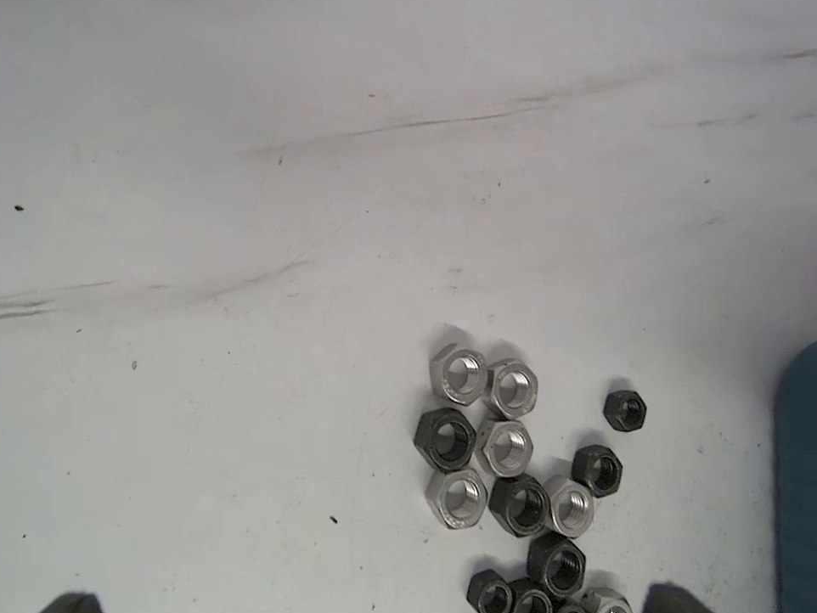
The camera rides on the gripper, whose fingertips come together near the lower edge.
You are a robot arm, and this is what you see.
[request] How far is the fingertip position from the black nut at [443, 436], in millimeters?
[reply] about 170 millimeters
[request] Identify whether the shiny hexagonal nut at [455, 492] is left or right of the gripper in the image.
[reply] right
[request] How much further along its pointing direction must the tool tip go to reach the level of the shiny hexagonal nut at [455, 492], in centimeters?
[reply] about 13.0 centimeters
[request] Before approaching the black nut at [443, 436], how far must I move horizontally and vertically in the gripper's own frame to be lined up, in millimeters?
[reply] 43 millimeters to the right / 85 millimeters down
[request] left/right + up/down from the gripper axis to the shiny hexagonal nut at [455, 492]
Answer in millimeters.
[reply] 48 millimeters to the right / 107 millimeters down
